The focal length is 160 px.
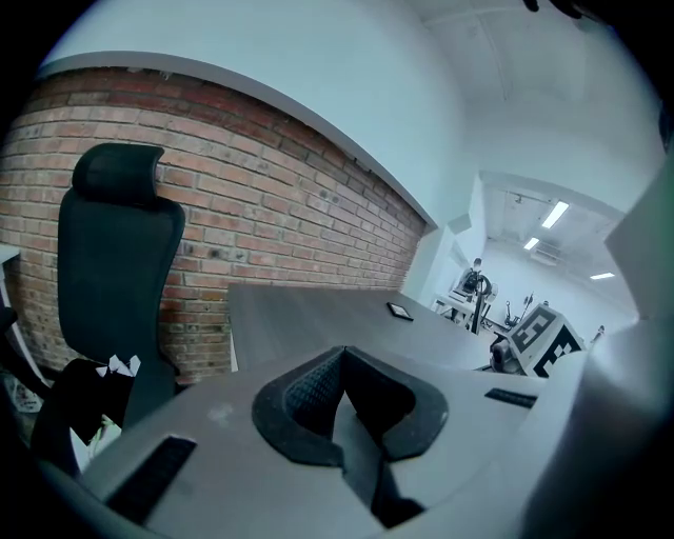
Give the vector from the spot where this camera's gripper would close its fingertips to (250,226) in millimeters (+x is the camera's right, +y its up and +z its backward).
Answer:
(-349, 216, -440)

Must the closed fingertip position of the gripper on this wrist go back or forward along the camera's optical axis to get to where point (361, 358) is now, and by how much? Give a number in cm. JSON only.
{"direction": "back", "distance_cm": 2.4}

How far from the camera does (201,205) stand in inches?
16.46

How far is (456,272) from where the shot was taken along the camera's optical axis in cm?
287.9

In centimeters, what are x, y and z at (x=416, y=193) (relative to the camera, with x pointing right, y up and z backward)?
(49.2, 48.8, -90.3)

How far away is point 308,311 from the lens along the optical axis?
0.54 meters

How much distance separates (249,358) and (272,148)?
26.42 inches

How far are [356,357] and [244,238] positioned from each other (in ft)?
2.03

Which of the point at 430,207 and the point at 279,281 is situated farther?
the point at 430,207

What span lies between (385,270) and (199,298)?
117.0cm

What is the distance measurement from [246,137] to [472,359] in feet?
4.05

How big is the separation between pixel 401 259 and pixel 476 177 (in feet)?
3.49

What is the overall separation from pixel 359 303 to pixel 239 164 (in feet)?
2.54

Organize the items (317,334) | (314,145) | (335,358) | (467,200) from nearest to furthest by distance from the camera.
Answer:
(335,358), (317,334), (314,145), (467,200)

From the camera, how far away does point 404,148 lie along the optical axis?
0.71 metres

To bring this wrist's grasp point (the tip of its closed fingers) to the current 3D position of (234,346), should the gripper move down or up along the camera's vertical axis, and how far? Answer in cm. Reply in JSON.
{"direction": "down", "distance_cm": 11.2}

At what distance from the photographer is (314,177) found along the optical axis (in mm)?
630

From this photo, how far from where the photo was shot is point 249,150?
441mm

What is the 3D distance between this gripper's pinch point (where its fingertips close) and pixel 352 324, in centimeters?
46.2

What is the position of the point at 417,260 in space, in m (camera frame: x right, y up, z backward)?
(0.741, 0.083, -1.420)

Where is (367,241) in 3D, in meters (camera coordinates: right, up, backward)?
(0.172, 0.174, -0.975)

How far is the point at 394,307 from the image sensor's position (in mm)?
831

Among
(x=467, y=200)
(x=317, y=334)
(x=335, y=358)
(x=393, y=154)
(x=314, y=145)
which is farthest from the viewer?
(x=467, y=200)

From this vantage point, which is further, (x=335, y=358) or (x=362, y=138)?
(x=362, y=138)

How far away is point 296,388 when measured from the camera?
6.1 cm

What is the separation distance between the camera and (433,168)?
0.94 meters

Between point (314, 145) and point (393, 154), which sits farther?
point (393, 154)
